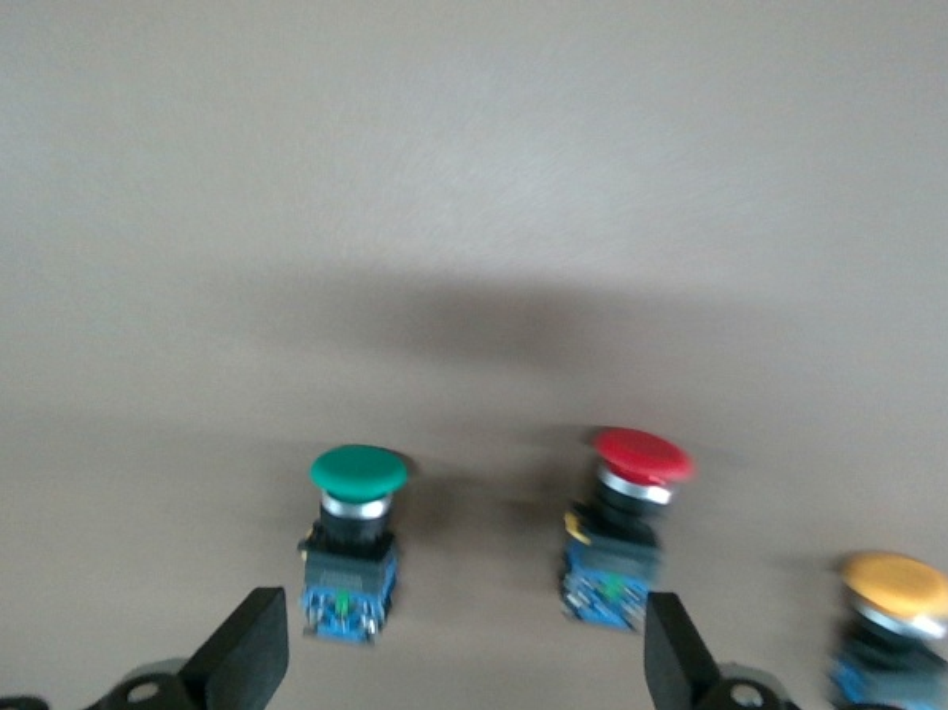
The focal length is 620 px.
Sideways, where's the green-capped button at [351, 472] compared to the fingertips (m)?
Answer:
Left: 0.054 meters
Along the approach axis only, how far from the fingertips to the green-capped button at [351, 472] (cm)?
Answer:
Approx. 8.9 centimeters
